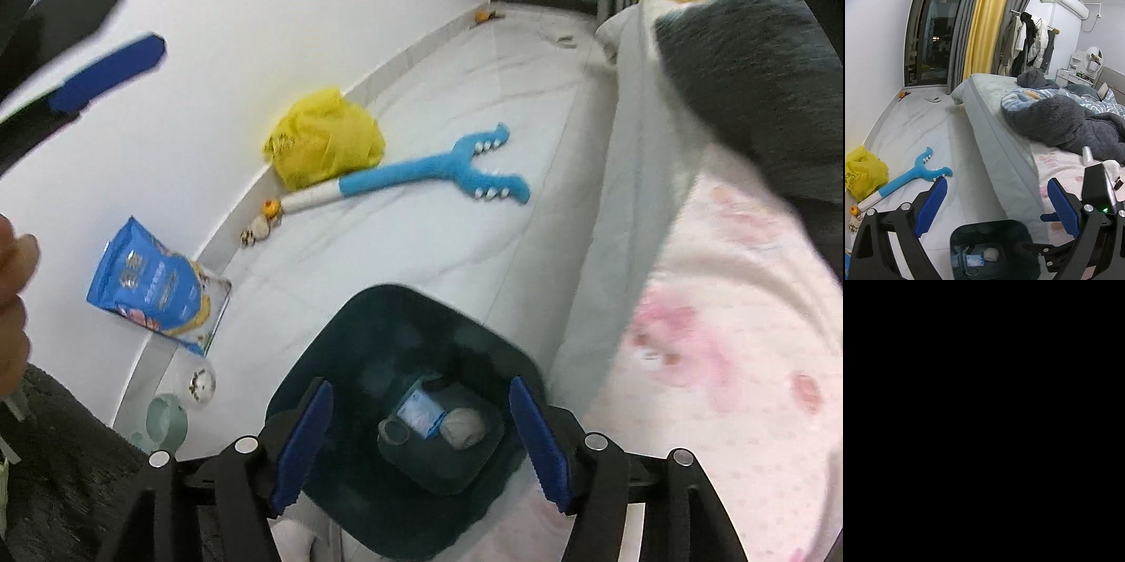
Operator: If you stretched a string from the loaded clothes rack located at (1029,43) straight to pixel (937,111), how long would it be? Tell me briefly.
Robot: Roughly 1.51 meters.
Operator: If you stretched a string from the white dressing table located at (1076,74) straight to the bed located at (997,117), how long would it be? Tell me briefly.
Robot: Roughly 2.33 meters.
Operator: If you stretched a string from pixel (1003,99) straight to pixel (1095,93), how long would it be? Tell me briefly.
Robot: Roughly 1.58 meters.
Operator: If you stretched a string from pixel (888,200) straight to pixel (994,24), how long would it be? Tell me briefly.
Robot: Roughly 2.13 meters.
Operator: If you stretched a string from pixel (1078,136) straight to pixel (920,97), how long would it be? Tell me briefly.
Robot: Roughly 1.84 meters.
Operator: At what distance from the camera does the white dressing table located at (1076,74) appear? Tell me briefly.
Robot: Roughly 1.88 meters.
